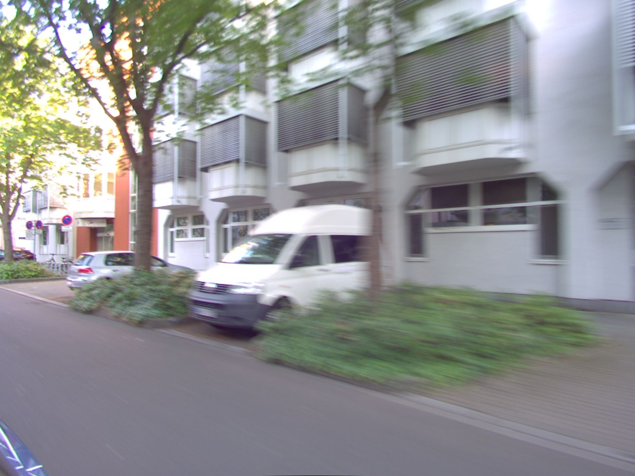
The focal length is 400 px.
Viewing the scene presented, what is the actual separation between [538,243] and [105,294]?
10471 mm

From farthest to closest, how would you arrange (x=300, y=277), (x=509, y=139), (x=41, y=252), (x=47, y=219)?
(x=41, y=252) > (x=47, y=219) > (x=509, y=139) > (x=300, y=277)

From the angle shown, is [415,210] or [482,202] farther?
[415,210]

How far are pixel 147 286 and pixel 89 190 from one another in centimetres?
1959

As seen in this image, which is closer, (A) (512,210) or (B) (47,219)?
(A) (512,210)

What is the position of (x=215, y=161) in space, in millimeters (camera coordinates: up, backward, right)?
(3173, -16843, -4329)

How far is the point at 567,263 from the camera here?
908 centimetres

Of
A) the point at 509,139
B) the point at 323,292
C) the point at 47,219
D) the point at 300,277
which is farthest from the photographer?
the point at 47,219

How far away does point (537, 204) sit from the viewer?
9510 mm

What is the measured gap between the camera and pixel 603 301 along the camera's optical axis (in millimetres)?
8616

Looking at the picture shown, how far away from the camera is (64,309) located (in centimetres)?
1090

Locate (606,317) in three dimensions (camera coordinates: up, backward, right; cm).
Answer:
(-156, -799, 582)

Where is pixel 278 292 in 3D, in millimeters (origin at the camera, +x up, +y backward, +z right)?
(-885, -6658, -645)

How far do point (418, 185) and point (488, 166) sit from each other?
1956 millimetres

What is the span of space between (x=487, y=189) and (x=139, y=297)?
8.85 meters

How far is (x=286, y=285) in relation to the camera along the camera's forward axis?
6763 millimetres

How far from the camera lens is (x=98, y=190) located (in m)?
29.0

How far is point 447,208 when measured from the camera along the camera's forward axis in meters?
11.0

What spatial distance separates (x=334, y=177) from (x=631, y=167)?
7072mm

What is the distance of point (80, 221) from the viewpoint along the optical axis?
84.8ft

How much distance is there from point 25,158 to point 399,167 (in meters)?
20.3

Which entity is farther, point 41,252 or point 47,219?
point 41,252

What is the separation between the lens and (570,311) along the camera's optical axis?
18.8ft
